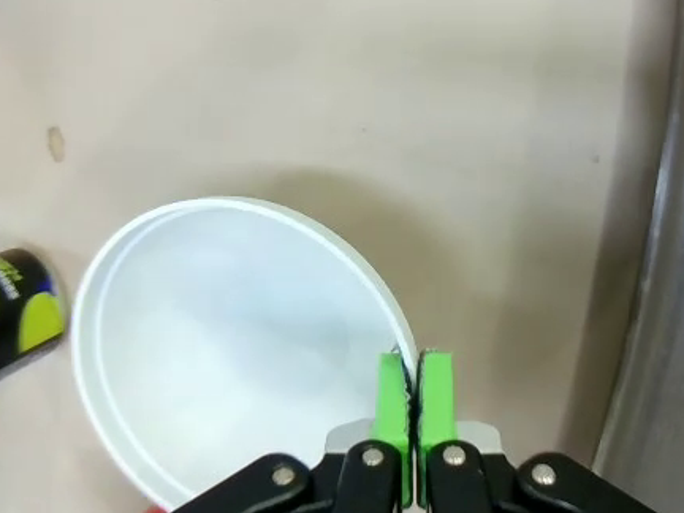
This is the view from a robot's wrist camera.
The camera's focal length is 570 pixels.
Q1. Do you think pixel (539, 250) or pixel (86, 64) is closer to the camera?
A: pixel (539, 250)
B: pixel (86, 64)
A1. A: pixel (539, 250)

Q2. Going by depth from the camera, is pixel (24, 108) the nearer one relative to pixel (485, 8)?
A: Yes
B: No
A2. B: No

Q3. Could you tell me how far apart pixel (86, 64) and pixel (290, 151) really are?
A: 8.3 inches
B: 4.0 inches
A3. B: 4.0 inches

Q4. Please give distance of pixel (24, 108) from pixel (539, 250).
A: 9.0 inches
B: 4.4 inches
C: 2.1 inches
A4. A: 9.0 inches

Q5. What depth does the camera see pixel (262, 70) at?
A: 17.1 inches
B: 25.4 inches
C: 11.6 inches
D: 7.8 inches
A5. D: 7.8 inches

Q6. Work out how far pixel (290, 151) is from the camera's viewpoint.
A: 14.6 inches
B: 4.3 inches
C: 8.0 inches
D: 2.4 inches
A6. C: 8.0 inches

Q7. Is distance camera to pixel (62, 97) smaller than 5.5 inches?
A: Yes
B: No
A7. B: No

